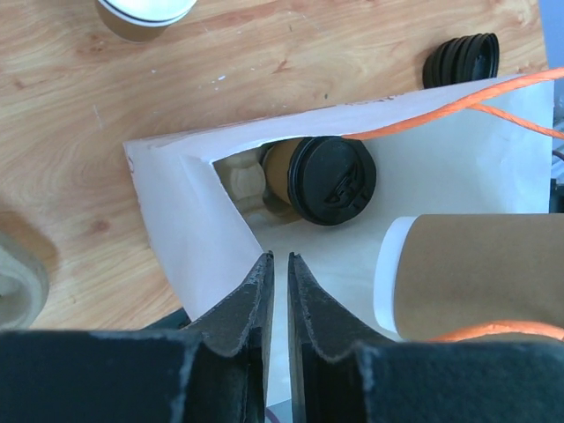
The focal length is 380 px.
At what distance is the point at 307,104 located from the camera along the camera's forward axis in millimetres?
461

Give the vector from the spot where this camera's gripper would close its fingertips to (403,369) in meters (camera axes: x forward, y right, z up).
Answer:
(-0.117, 0.011, 0.006)

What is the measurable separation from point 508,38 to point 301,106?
403 mm

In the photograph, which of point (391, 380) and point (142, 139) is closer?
point (391, 380)

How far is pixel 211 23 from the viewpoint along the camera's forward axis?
402 mm

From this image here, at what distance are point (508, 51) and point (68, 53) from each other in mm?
631

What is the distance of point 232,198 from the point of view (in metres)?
0.409

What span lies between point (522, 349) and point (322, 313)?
5.6 cm

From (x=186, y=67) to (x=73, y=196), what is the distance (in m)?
0.171

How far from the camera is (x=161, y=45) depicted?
15.06 inches

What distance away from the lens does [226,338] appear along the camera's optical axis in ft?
0.230

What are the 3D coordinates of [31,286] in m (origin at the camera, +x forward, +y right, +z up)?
(0.286, -0.190, -0.057)

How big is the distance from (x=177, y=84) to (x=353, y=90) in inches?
8.73

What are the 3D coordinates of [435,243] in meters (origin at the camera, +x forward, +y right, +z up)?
(0.174, 0.071, -0.015)

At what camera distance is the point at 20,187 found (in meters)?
0.340

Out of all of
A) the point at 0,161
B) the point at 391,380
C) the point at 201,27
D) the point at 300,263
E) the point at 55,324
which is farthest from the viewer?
the point at 201,27

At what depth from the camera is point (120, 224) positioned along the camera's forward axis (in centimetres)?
37.9

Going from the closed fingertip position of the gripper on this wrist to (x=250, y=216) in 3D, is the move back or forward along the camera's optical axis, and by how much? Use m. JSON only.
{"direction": "forward", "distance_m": 0.263}

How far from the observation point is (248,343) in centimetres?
6.7

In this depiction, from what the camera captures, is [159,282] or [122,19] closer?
[122,19]

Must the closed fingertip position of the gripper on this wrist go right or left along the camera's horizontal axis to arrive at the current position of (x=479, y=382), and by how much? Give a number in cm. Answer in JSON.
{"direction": "right", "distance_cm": 1.7}

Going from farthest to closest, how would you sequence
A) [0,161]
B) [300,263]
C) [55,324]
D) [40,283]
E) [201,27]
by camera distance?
[201,27] → [55,324] → [0,161] → [40,283] → [300,263]

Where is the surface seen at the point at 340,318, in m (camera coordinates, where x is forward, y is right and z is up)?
(0.084, 0.013, -0.024)

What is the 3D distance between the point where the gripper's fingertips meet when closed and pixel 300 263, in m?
0.021

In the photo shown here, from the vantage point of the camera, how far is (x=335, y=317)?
8.4 cm

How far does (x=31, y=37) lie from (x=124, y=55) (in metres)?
0.077

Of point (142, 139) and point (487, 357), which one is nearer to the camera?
point (487, 357)
